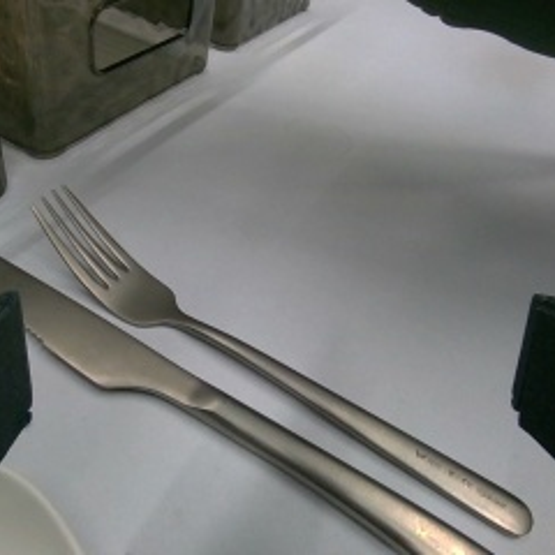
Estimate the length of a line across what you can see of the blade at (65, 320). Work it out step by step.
Real span ≈ 1.9 cm
Endpoints: (48, 348), (76, 303)
Span in pixels = √((76 − 48)² + (348 − 303)²) = 53 px
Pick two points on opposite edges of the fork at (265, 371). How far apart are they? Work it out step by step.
Real span ≈ 18.8 cm
Endpoints: (32, 211), (488, 524)
Span in pixels = √((488 − 32)² + (524 − 211)²) = 553 px
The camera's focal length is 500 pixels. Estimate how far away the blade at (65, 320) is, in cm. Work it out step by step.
Distance from the camera = focal length × real span ÷ span in pixels = 500 × 1.9 ÷ 53 = 17.9 cm
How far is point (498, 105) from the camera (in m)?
0.368
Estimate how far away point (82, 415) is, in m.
0.157
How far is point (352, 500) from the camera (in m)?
0.148
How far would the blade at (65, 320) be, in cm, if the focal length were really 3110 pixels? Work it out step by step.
Distance from the camera = focal length × real span ÷ span in pixels = 3110 × 1.9 ÷ 53 = 111.5 cm
